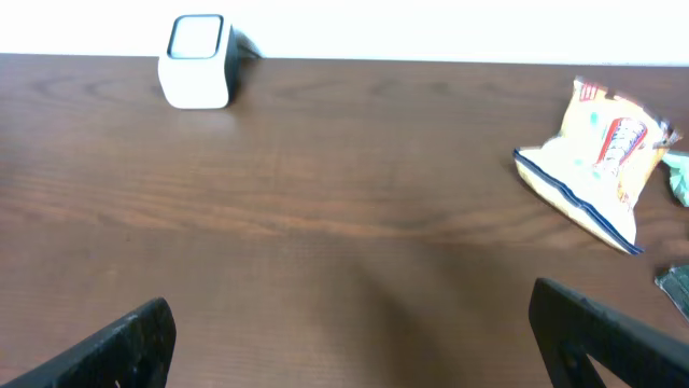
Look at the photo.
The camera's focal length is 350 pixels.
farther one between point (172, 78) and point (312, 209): point (172, 78)
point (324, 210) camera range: 37.0 centimeters
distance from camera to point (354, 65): 55.9 centimeters
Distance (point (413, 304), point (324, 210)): 13.1 centimeters
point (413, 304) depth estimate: 30.2 centimeters
